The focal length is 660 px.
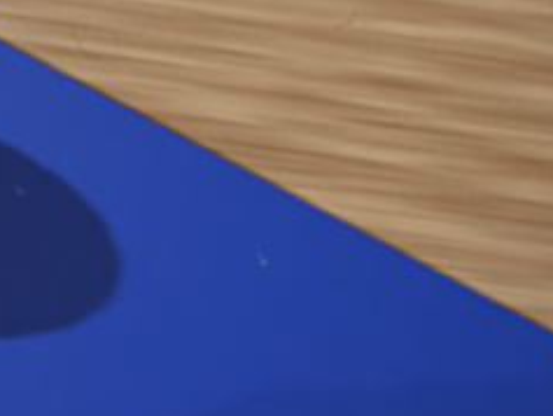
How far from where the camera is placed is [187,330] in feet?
0.416

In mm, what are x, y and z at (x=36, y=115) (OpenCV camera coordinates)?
(-45, -17, 120)

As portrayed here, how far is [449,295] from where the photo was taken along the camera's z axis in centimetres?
13.3

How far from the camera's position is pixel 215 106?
126 millimetres

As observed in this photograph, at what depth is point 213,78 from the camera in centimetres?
12.5

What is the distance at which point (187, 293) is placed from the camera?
0.414 feet

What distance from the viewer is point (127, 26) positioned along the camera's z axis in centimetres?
12.2

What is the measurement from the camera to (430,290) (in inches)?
5.22

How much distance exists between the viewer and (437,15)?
0.426 feet

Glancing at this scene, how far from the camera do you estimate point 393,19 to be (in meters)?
0.129
